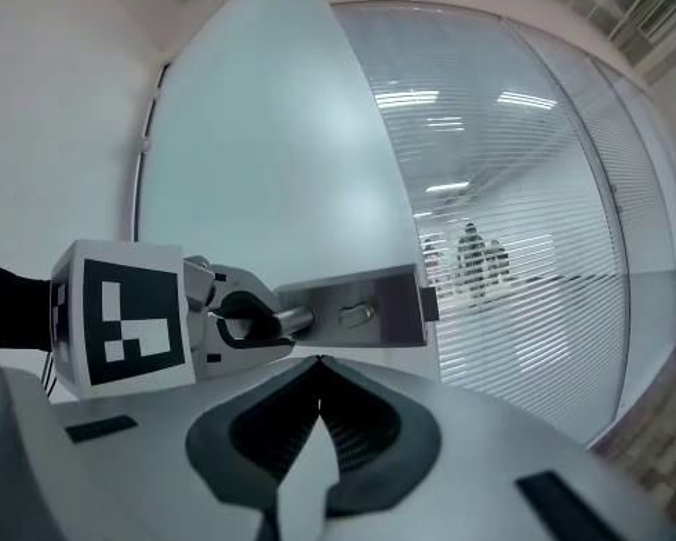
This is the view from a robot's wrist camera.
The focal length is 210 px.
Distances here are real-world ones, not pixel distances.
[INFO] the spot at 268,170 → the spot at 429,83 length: 68.2 centimeters
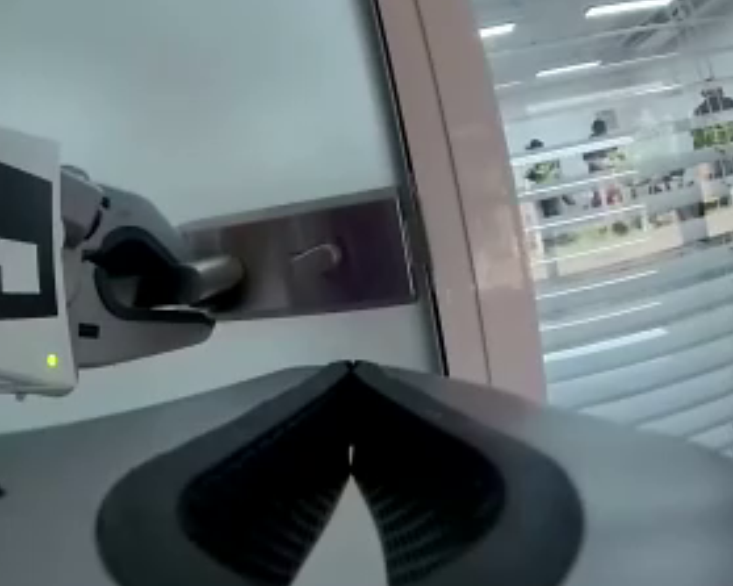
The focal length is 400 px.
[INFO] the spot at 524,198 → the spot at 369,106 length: 11.3 centimeters
